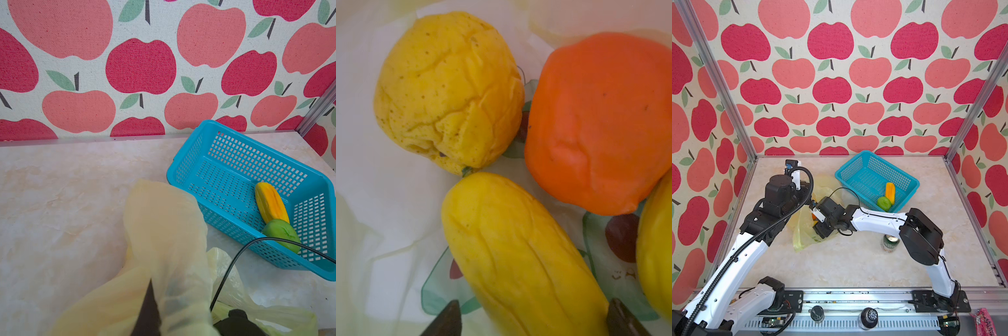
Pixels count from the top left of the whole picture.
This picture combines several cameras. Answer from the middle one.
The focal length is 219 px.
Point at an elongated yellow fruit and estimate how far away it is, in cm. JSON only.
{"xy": [528, 281], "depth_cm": 8.9}
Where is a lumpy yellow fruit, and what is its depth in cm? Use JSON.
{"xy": [447, 91], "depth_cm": 9.0}
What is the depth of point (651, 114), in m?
0.083
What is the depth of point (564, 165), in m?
0.092
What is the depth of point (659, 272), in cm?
9.3
